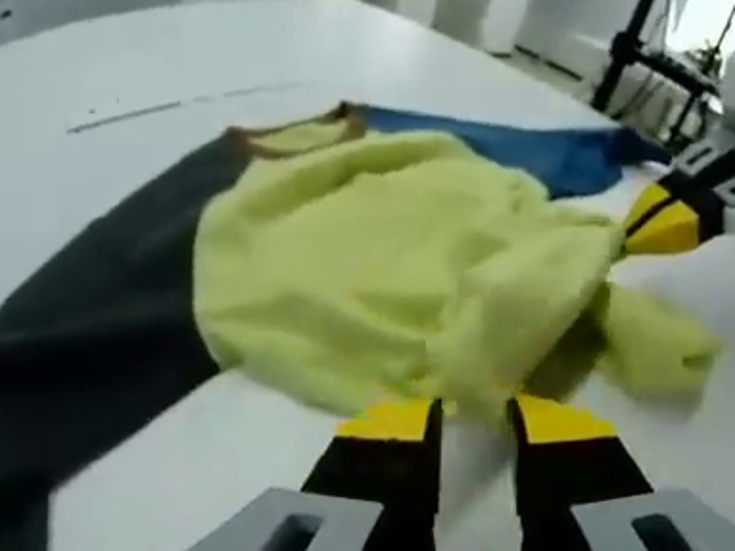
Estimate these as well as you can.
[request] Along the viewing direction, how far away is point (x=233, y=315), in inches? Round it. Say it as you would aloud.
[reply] Seven inches
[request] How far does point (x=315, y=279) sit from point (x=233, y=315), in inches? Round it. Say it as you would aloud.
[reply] Two inches
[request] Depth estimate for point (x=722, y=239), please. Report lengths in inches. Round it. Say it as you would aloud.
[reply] Thirteen inches
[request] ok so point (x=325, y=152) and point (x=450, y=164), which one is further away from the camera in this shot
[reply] Point (x=450, y=164)
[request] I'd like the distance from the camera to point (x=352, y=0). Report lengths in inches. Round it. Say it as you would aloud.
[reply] Thirty-seven inches
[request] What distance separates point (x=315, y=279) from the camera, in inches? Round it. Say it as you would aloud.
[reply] Nine inches
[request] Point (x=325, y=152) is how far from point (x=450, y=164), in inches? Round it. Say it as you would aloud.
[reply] Four inches
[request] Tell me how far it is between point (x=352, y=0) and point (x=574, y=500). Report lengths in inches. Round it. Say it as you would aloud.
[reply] Forty-six inches
